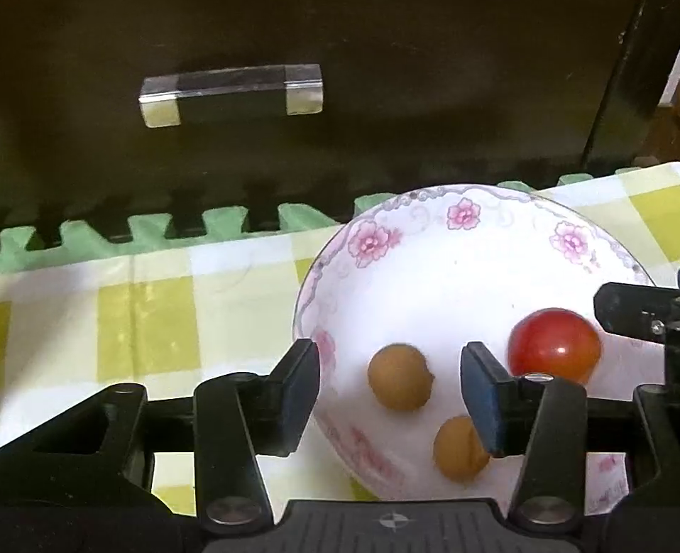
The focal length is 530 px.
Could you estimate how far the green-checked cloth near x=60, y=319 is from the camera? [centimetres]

The camera is 26.1 cm from the green-checked cloth near x=60, y=319.

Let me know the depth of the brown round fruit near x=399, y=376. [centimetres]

21.9 cm.

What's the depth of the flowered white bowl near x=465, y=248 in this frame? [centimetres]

Close to 28.3 cm.

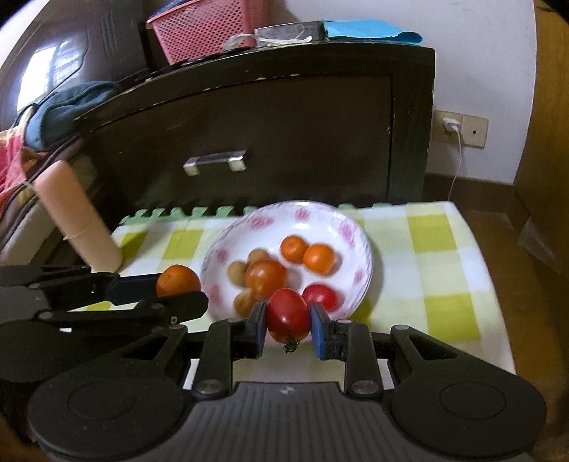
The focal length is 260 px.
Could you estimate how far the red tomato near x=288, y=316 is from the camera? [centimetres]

The camera is 13.2 cm from the red tomato near x=288, y=316.

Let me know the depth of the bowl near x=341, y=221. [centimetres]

29.4 cm.

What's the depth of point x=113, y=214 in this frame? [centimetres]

Close to 45.4 cm.

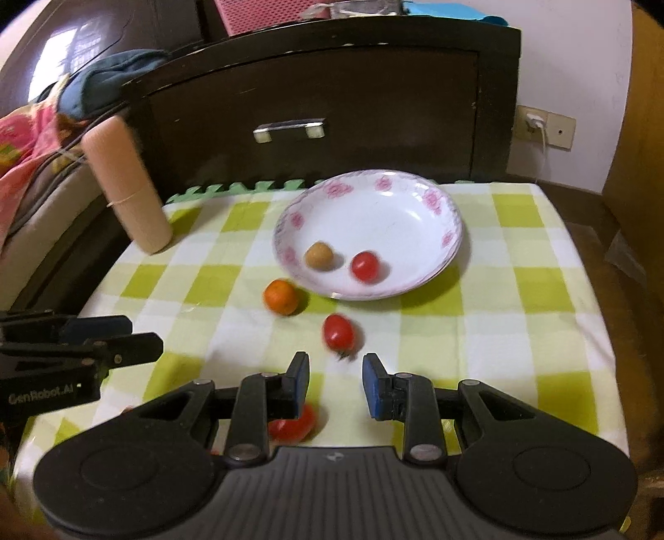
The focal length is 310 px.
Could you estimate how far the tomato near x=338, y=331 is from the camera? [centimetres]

The camera is 23.5 cm from the tomato near x=338, y=331.

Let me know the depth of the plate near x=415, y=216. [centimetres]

31.8 cm.

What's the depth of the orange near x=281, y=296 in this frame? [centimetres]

Close to 26.6 cm.

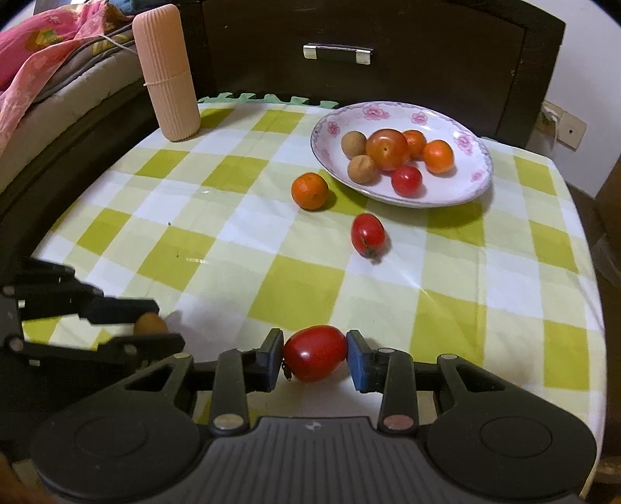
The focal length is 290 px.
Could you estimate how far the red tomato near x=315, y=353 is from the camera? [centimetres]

The camera is 12.9 cm from the red tomato near x=315, y=353.

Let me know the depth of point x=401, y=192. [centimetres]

23.6 cm.

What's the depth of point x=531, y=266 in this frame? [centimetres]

Close to 20.3 cm.

